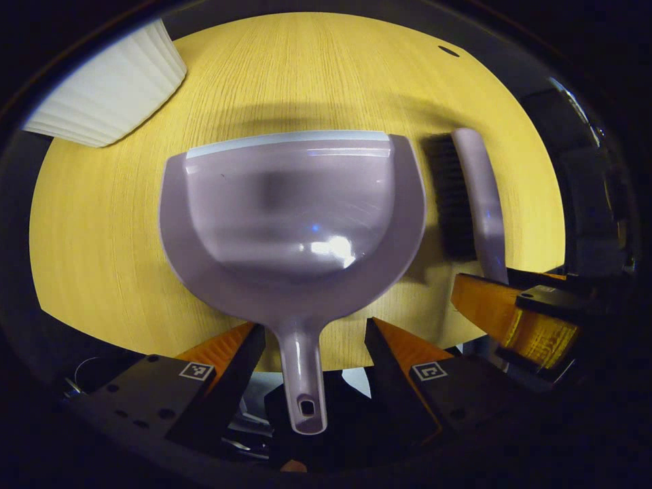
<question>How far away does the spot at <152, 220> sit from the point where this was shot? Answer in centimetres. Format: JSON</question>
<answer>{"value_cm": 13.3}</answer>
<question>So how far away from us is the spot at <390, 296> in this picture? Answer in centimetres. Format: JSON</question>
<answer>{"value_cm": 16.1}</answer>
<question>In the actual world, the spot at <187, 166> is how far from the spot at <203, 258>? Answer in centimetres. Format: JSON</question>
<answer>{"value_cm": 7.3}</answer>
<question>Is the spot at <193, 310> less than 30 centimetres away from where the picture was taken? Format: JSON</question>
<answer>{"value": true}</answer>
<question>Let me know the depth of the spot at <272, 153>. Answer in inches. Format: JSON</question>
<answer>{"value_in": 4.8}</answer>
